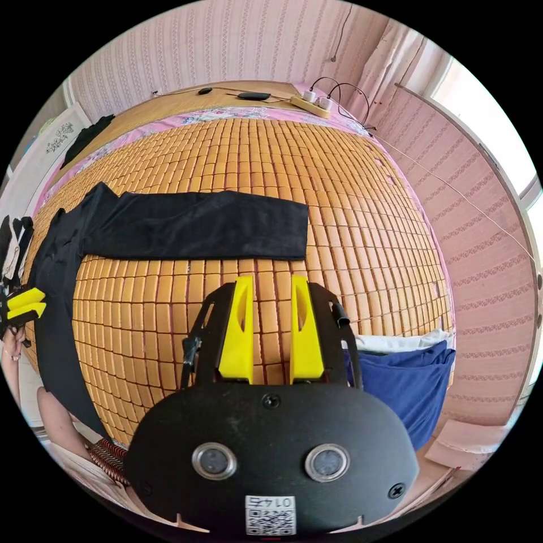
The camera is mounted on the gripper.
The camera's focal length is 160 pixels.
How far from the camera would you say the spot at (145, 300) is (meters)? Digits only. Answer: 0.19
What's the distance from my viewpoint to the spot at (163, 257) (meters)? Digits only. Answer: 0.20
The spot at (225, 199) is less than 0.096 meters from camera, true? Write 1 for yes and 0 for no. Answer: 0
